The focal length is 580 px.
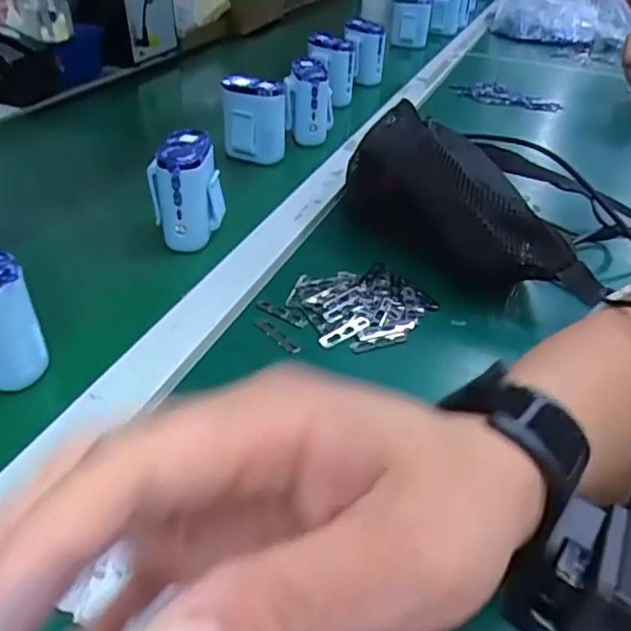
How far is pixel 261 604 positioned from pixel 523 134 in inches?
36.34

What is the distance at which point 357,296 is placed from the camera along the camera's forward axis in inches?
17.72

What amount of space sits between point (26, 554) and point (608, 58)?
125.6 cm

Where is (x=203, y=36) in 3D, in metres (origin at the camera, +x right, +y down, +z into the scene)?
(-0.207, -0.518, 1.080)

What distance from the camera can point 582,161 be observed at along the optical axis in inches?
31.84

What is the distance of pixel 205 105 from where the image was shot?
1.060 meters

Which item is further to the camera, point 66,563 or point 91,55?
point 91,55

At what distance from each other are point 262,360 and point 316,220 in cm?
20.6

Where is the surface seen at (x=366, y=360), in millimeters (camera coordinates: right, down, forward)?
(36, 32, 405)

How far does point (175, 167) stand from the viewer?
456 millimetres

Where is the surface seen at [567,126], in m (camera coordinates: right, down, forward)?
(0.378, -0.283, 0.871)

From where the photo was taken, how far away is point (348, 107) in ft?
2.763

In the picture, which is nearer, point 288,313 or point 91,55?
point 288,313

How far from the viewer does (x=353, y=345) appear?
407 millimetres

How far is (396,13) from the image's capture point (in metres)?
1.096

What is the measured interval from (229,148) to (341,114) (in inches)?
9.43

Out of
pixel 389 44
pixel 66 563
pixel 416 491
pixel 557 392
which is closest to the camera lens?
pixel 66 563

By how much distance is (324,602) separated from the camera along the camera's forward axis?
0.108 m

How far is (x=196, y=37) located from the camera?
3.485 ft

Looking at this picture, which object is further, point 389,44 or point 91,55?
point 389,44

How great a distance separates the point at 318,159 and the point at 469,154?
0.225m

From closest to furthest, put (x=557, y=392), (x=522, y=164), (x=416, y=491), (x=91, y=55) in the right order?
1. (x=416, y=491)
2. (x=557, y=392)
3. (x=522, y=164)
4. (x=91, y=55)
